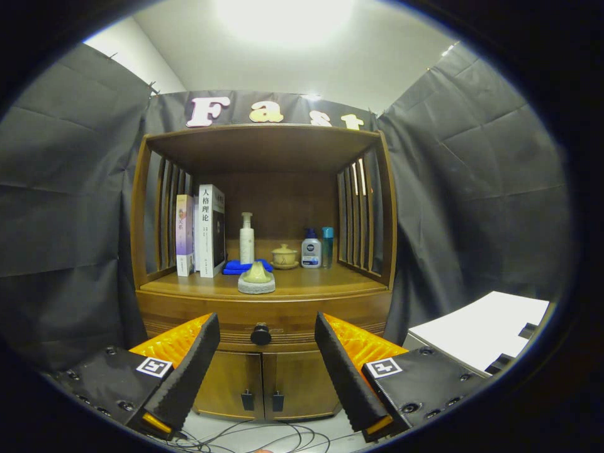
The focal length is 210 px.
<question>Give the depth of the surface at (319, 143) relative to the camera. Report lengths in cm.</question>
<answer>47</answer>
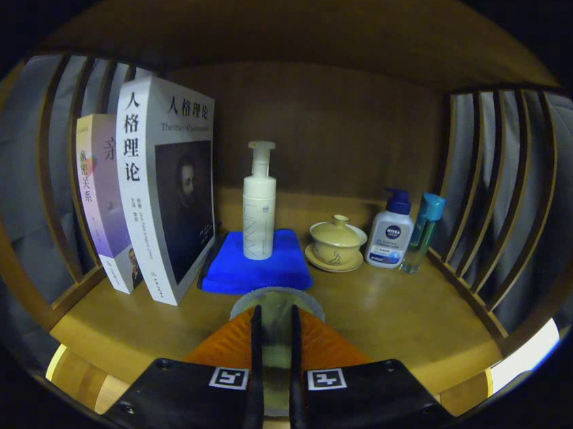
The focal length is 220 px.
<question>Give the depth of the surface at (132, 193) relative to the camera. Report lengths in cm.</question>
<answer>16</answer>
